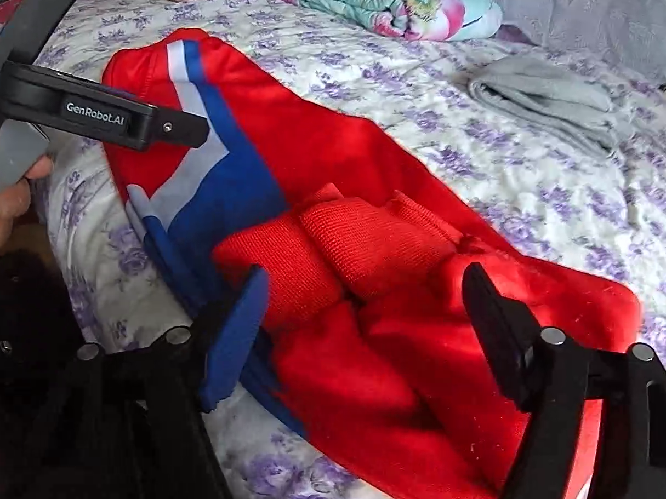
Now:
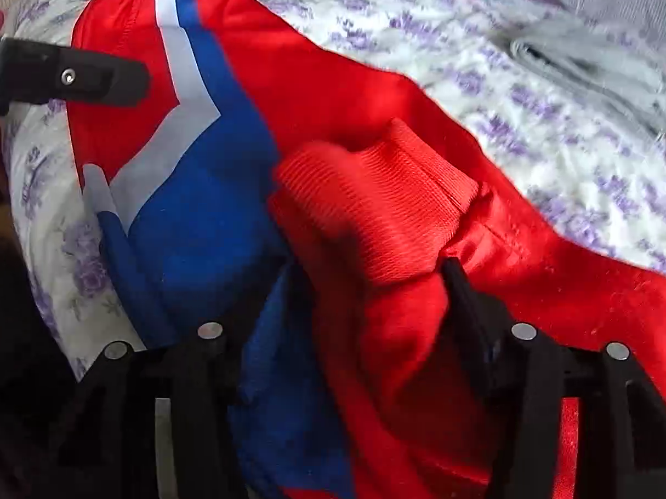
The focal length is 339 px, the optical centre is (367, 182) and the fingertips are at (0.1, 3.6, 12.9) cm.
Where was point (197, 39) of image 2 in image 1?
[205, 92]
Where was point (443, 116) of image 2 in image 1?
[399, 150]
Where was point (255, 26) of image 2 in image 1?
[250, 82]
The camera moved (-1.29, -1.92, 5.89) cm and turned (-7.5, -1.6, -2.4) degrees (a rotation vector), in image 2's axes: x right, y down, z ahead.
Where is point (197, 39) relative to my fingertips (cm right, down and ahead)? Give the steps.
Match in image 1: (205, 92)
Lens distortion: too large to triangulate
Estimated depth ≈ 19.6 cm
Right of the camera ≈ -11.7 cm
Down from the camera ≈ -9.9 cm
Offset = (right, down, depth) - fingertips = (-11.7, -9.9, 19.6) - (0.1, 3.6, 12.9) = (-11.8, -13.5, 6.7) cm
Between the fingers? no
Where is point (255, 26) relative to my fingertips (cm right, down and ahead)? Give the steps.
Match in image 1: (250, 82)
Lens distortion: too large to triangulate
Estimated depth ≈ 22.1 cm
Right of the camera ≈ -8.3 cm
Down from the camera ≈ -11.5 cm
Offset = (right, down, depth) - fingertips = (-8.3, -11.5, 22.1) - (0.1, 3.6, 12.9) = (-8.4, -15.1, 9.2) cm
Between the fingers? no
